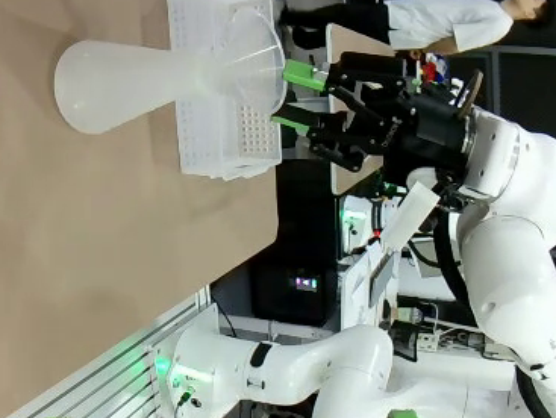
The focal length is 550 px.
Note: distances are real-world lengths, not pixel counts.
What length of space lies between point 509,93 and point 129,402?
14.874 ft

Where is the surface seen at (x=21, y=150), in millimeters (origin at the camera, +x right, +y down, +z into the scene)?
(-248, -62, 496)

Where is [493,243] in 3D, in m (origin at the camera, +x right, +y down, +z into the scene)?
(0.222, 0.031, 0.538)

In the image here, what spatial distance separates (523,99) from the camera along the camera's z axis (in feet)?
14.718

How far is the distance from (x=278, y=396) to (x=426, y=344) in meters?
4.302

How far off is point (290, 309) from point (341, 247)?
38.82 inches

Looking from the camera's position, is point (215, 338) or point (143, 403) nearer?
point (143, 403)

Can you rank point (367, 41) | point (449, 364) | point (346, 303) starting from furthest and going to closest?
point (449, 364), point (367, 41), point (346, 303)

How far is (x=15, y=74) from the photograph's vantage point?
48.2cm

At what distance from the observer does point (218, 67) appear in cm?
51.2

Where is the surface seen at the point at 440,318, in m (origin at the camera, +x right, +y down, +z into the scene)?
(1.495, 0.972, 4.814)

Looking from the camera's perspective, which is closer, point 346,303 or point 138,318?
point 138,318

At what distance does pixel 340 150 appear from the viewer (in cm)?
53.5

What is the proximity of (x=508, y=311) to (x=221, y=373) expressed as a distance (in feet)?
1.901

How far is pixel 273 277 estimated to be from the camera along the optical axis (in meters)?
2.893

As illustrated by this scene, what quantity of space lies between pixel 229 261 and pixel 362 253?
1272mm

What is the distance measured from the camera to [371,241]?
2087 mm

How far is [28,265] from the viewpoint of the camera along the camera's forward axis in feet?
1.657

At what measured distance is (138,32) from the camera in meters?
0.667

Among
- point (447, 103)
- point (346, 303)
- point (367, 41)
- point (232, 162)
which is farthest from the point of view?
point (367, 41)

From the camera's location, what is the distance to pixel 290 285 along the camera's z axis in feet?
9.453

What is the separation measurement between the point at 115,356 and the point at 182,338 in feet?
0.587
